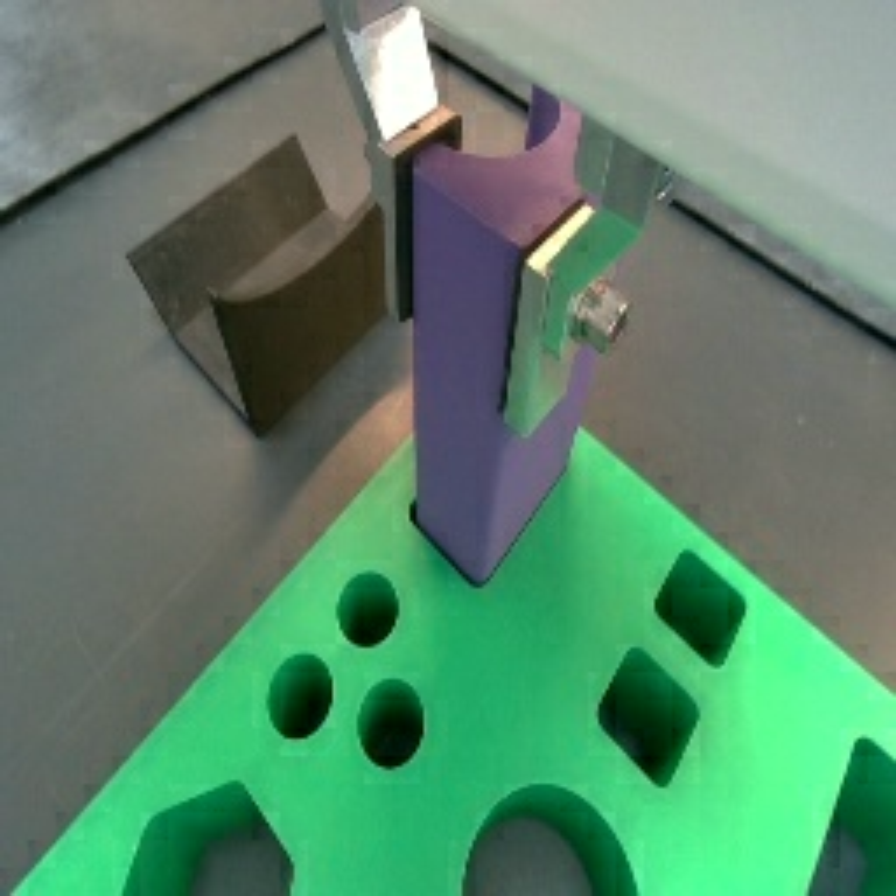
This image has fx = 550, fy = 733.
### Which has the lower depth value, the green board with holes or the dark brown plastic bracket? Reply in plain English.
The green board with holes is closer.

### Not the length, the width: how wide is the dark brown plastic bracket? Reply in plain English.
Around 117 mm, I'd say.

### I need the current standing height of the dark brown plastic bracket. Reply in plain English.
Its top is 69 mm up.

